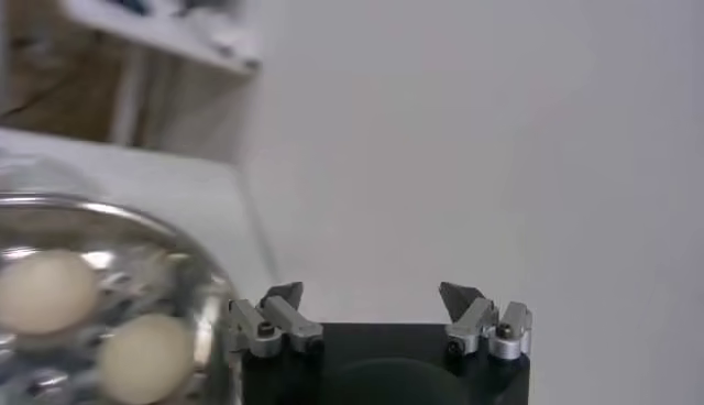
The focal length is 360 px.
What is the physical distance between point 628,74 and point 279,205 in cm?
56.5

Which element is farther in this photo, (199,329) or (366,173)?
(366,173)

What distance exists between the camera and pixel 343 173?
552 millimetres

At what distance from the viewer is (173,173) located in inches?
29.53

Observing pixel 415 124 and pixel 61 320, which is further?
pixel 415 124

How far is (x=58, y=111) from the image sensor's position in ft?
4.641

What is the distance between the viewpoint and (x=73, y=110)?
1438 mm

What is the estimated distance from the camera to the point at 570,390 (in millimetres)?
283

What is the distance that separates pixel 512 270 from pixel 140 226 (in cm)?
36.3

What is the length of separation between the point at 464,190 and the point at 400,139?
4.77 inches

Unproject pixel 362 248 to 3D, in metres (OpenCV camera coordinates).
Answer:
(0.009, 0.062, 0.506)

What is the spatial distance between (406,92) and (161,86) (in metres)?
1.240

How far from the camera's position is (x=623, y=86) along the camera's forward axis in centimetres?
26.9

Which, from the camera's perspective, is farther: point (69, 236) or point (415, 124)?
point (415, 124)

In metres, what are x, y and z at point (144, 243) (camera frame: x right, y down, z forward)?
(-0.216, 0.041, 0.366)

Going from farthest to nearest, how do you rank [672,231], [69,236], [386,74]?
[386,74]
[69,236]
[672,231]

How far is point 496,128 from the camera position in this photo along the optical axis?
1.150ft

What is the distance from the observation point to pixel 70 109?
4.704ft

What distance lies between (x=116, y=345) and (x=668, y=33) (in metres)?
0.484

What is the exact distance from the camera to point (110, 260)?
365mm

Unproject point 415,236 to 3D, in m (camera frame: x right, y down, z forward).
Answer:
(0.070, 0.038, 0.429)

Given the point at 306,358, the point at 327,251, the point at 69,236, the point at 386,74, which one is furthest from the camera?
the point at 327,251

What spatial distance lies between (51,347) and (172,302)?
99mm
